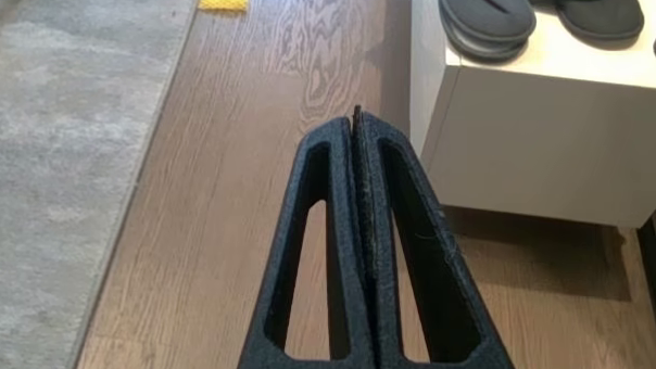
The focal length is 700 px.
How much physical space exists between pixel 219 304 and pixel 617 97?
66.0 cm

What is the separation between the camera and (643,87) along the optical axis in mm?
931

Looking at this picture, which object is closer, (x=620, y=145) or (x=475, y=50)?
(x=475, y=50)

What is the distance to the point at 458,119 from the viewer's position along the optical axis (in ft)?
3.267

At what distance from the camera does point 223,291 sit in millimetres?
1127

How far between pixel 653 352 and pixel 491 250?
296 mm

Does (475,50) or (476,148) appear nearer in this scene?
(475,50)

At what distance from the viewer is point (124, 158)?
4.172 ft

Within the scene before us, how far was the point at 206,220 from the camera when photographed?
47.60 inches

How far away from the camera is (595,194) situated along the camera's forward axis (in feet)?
3.643

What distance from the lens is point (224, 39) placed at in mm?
1505

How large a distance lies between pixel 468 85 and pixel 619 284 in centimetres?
50.7

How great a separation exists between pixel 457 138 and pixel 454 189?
0.391 ft

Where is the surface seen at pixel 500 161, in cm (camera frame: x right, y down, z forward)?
(25.4, -3.7, 105.8)

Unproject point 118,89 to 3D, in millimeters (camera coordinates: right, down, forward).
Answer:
(-423, -192, 1376)

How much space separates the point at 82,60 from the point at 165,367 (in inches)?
27.80

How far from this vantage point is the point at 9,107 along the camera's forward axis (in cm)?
131.9

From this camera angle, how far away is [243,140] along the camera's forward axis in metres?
1.332

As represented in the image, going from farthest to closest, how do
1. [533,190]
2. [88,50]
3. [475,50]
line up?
[88,50], [533,190], [475,50]

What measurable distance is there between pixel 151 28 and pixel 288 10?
0.314 meters

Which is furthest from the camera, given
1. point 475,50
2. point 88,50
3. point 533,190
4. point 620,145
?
point 88,50

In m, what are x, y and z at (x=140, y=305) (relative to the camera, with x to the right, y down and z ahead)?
(-0.300, 0.191, 1.100)

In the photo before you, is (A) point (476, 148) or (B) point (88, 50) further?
(B) point (88, 50)
